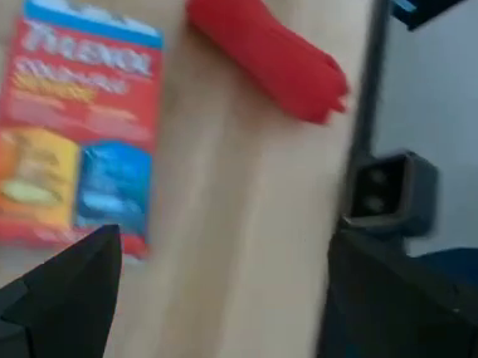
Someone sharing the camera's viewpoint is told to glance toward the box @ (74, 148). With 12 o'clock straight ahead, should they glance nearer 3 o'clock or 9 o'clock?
9 o'clock

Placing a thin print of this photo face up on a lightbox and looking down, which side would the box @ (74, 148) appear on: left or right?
left

